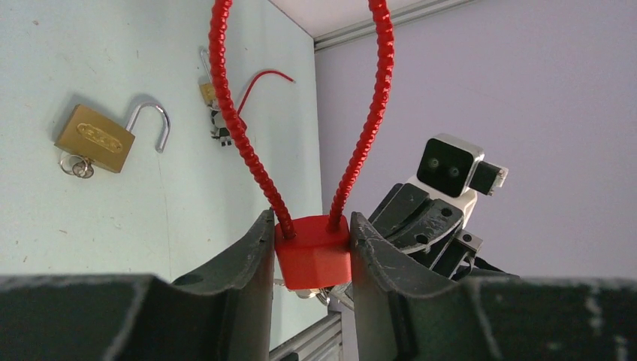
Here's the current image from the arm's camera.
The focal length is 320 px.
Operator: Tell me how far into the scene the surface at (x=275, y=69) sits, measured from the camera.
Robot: 0.681 meters
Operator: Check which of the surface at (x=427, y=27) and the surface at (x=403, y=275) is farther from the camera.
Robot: The surface at (x=427, y=27)
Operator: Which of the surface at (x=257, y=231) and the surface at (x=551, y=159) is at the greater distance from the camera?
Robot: The surface at (x=551, y=159)
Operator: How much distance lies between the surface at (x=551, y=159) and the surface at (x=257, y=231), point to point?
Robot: 0.705 meters
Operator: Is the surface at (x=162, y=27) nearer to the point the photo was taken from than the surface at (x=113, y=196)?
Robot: No
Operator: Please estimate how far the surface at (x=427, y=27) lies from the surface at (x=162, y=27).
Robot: 0.592 meters
